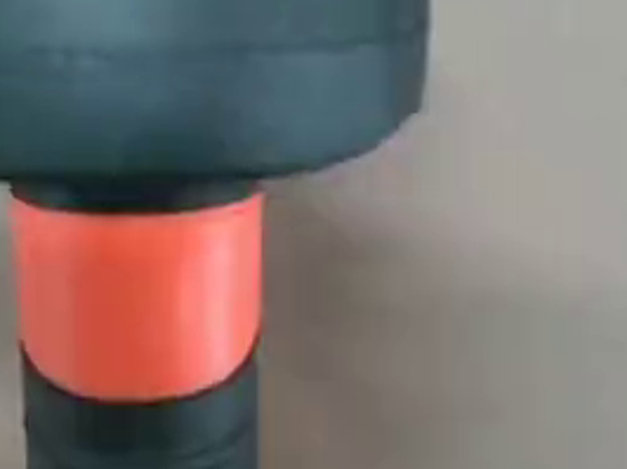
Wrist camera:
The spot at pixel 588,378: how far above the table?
0.000 metres.

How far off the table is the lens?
0.181 metres.

